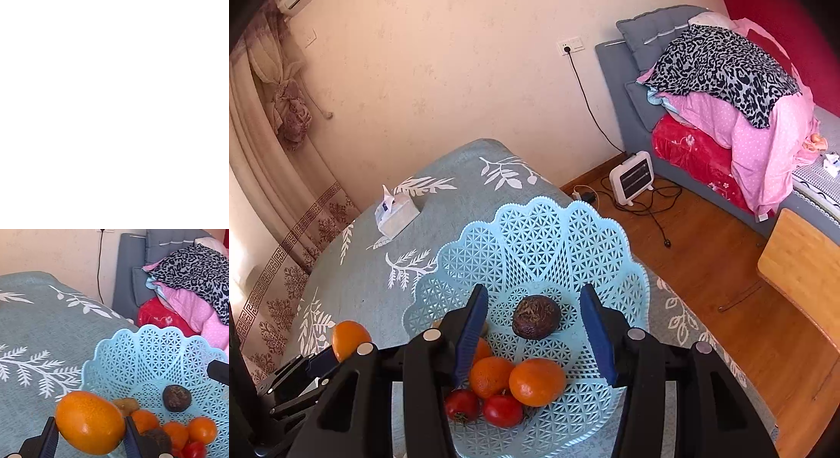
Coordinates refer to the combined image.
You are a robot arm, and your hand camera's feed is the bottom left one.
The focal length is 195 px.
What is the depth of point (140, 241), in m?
1.304
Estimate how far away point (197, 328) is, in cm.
114.7
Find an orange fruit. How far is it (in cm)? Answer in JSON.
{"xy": [89, 422], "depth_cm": 10.2}
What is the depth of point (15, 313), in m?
0.388
